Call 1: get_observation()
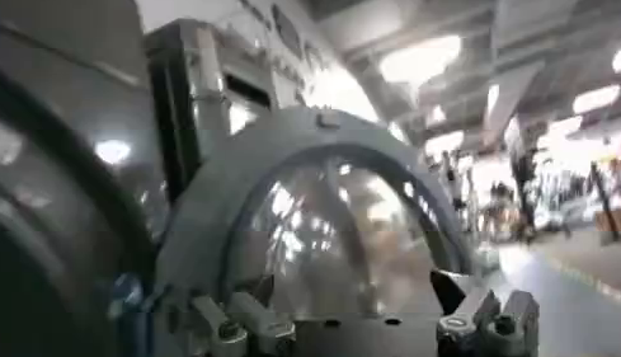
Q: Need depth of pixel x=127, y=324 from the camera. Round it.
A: 39 centimeters
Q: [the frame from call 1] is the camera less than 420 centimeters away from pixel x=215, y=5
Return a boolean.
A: True
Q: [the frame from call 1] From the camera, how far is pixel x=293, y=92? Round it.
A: 94 centimeters
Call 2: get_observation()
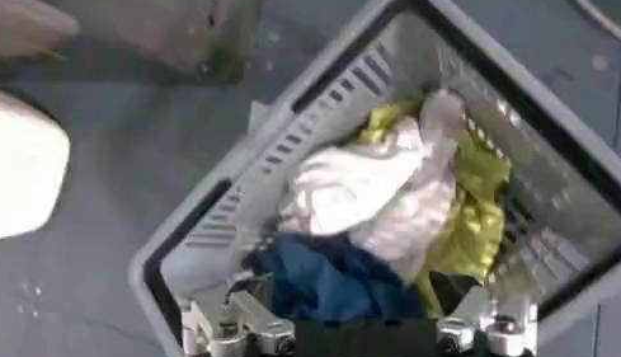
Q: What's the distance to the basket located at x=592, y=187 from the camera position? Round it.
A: 28 centimeters
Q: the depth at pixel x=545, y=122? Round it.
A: 29 centimeters
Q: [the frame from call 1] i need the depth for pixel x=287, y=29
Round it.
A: 421 centimeters
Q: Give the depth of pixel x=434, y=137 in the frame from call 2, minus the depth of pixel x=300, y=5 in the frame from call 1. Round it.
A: -451 centimeters
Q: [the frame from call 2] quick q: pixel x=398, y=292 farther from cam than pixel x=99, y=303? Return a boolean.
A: False
